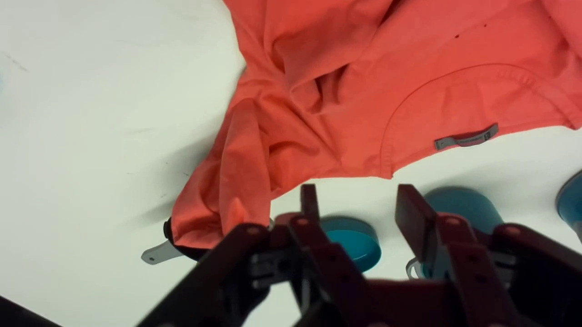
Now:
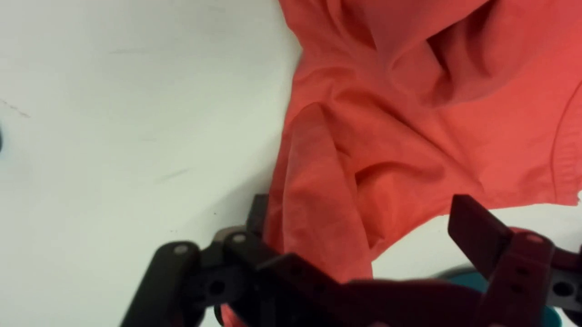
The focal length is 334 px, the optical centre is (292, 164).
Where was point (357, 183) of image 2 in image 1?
[269, 152]
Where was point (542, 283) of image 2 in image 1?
on the gripper
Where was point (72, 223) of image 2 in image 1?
[40, 158]
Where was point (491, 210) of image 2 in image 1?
[349, 178]
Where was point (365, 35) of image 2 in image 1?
[283, 66]
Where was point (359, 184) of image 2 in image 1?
[271, 153]
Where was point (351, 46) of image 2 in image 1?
[275, 70]
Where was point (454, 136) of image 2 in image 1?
[328, 131]
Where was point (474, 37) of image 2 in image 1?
[337, 81]
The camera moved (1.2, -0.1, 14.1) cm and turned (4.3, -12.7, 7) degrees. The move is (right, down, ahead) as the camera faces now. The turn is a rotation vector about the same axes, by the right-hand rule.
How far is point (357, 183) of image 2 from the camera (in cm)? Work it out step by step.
Match in image 1: (269, 152)
Lens distortion: small
With the camera's turn undone = (269, 152) rotated by (-4.3, 12.7, -7) degrees = (344, 175)
Parallax in x = 344 − 357 = -13 px
Pixels from centre = 344 − 292 = 52 px
Depth = (focal length × move right − pixels from centre × move ahead) ÷ parallax = (334 × 1.2 − 52 × 14.1) ÷ (-13) = (400.8 − 733.2) ÷ (-13) = -332.4 ÷ (-13) = 25.6 cm
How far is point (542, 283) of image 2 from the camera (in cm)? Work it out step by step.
Match in image 1: it moves with the camera, so can't triangulate
Depth ≈ 8.7 cm
